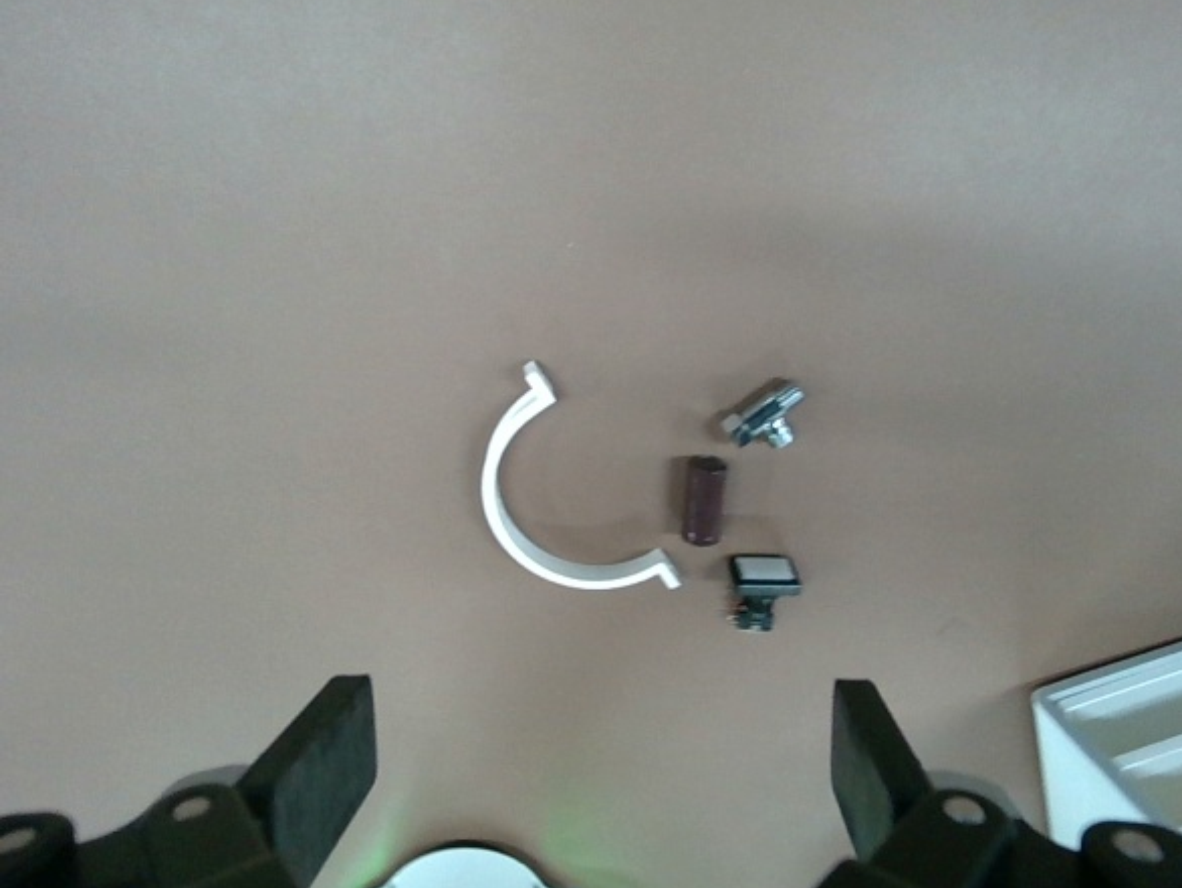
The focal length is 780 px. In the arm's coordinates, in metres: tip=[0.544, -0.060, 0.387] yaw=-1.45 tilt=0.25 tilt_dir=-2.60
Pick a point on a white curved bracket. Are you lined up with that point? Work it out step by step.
White curved bracket: at (652, 566)
Where the gripper would land: (575, 341)
Gap right in the picture ≈ 0.049 m
Gap up in the picture ≈ -0.169 m
Picture right, in the arm's axes = (cos(yaw), sin(yaw)) = (cos(-1.45), sin(-1.45)) = (0.121, -0.993)
Picture up, in the arm's axes = (-sin(yaw), cos(yaw)) = (0.993, 0.121)
Move = gap right × picture right + gap up × picture up = 0.049 × (0.121, -0.993) + (-0.169) × (0.993, 0.121) = (-0.162, -0.069) m
Goal = tip + move = (0.544, -0.060) + (-0.162, -0.069) = (0.382, -0.129) m
Length of the move = √((-0.162)² + (-0.069)²) = 0.176 m
Lined up (within 0.02 m)? 0.176 ≥ 0.02, so no
